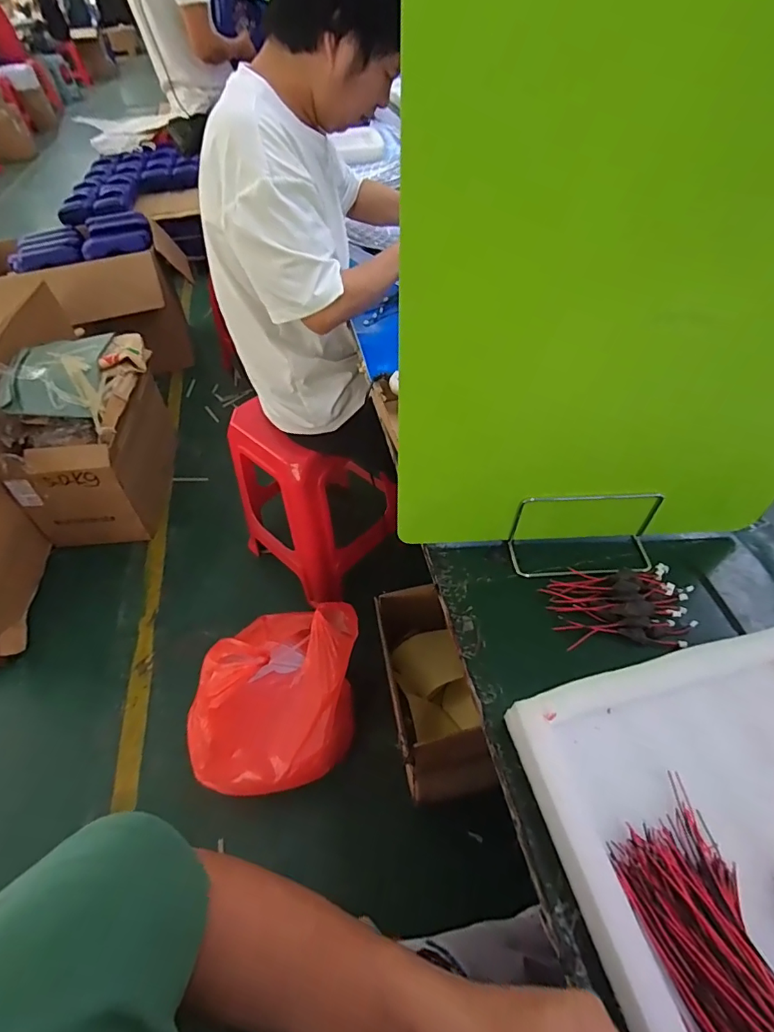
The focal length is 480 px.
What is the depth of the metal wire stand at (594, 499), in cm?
52.1
